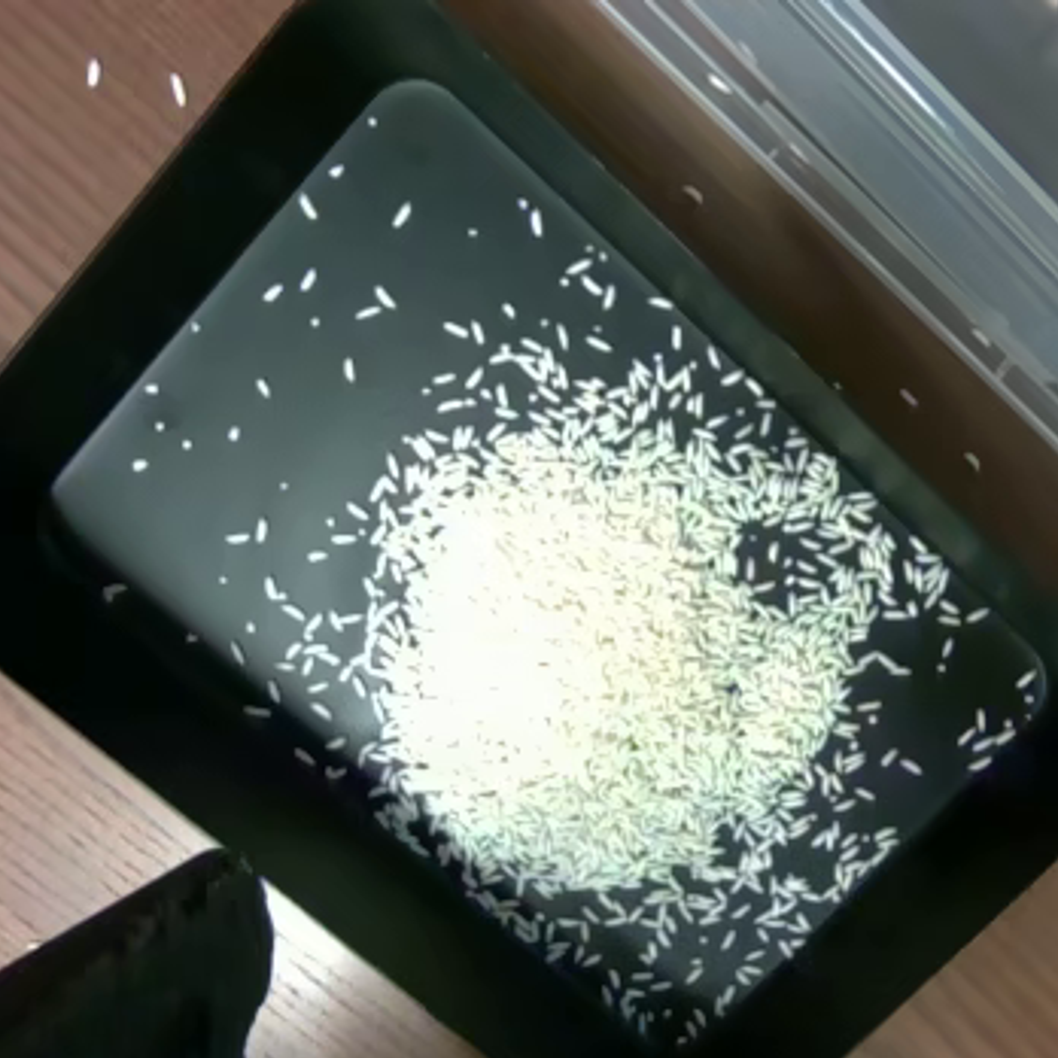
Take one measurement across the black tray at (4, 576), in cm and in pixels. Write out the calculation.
Real size ≈ 27.8 cm
Edges: (108, 241), (917, 983)
Apparent size = √((917 - 108)² + (983 - 241)²) = 1098 px
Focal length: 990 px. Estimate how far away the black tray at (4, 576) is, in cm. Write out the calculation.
Depth = focal length · real size / apparent size = 990 · 27.8 / 1098 = 25.1 cm
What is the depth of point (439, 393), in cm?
26.5
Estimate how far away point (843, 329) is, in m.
0.266
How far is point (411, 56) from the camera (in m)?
0.244
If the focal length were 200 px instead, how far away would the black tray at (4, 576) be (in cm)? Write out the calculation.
Depth = focal length · real size / apparent size = 200 · 27.8 / 1098 = 5.1 cm
